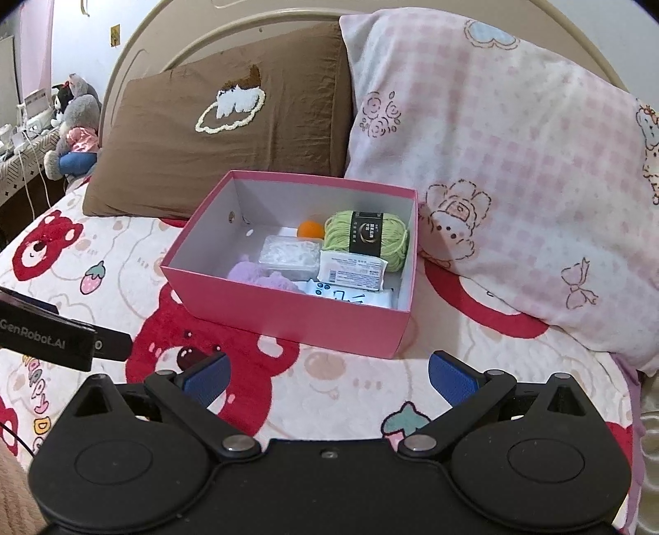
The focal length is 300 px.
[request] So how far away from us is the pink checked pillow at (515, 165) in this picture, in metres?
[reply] 0.320
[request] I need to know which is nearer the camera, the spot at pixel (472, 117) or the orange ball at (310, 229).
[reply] spot at pixel (472, 117)
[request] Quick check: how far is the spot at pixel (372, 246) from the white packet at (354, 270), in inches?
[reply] 1.6
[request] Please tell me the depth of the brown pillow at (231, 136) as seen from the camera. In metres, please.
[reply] 0.440
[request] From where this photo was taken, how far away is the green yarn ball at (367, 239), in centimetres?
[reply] 39.7
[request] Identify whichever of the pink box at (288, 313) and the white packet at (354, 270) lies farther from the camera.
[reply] white packet
